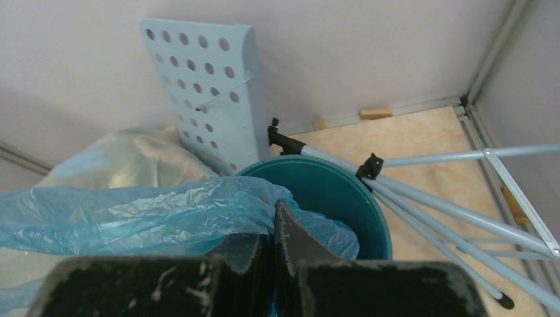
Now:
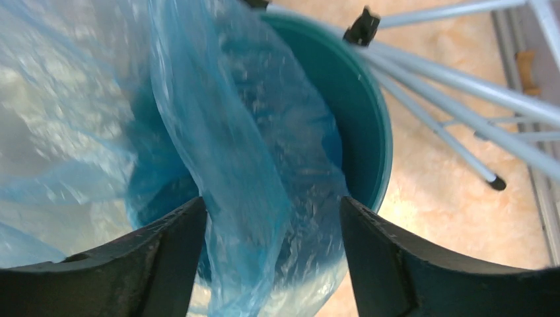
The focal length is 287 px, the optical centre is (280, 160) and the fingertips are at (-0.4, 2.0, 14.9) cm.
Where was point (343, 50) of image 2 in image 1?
[355, 184]
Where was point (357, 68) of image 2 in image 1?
[365, 196]
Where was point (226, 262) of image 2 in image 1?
out of view
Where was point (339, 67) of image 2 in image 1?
[353, 194]
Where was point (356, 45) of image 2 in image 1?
[366, 178]
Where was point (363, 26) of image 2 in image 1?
[371, 165]
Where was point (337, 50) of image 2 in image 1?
[352, 183]
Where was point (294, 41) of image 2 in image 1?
[322, 175]
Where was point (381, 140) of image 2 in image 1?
[384, 244]
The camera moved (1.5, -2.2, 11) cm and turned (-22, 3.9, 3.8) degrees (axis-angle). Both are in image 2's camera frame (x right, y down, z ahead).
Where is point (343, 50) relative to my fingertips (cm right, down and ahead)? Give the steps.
Match in image 1: (355, 184)
Lens distortion: small
With the camera's turn undone = (355, 184) rotated by (22, -3.9, -3.8) degrees = (335, 67)
Shift in y = 67 − 50 = 17 px
Pixels from centre = 67 − 160 = -93 px
Depth = (focal length × move down − pixels from centre × move ahead) / shift = (287 × (-2.2) − (-93) × 11) / 17 = (-631.4 − (-1023)) / 17 = 391.6 / 17 = 23.0 cm
Right of the camera = (x − centre x) × depth / focal length = (343 − 280) × 23.0 / 287 = 5.0 cm
Down from the camera = (y − centre y) × depth / focal length = (50 − 160) × 23.0 / 287 = -8.8 cm
Offset = (right, down, depth) − fingertips = (5.0, -8.8, 23.0) − (-0.4, 2.0, 14.9) = (5.4, -10.8, 8.1) cm
Between the fingers? no
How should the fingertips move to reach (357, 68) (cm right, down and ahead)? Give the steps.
Match in image 1: (365, 196)
Lens distortion: small
With the camera's turn undone = (365, 196) rotated by (22, -3.9, -3.8) degrees = (345, 79)
Shift in x = 345 − 357 = -12 px
Pixels from centre = 345 − 280 = 65 px
Depth = (focal length × move right − pixels from centre × move ahead) / shift = (287 × 1.5 − 65 × 11) / (-12) = (430.5 − 715) / (-12) = -284.5 / (-12) = 23.7 cm
Right of the camera = (x − centre x) × depth / focal length = (357 − 280) × 23.7 / 287 = 6.4 cm
Down from the camera = (y − centre y) × depth / focal length = (68 − 160) × 23.7 / 287 = -7.6 cm
Offset = (right, down, depth) − fingertips = (6.4, -7.6, 23.7) − (-0.4, 2.0, 14.9) = (6.8, -9.6, 8.8) cm
Between the fingers? no
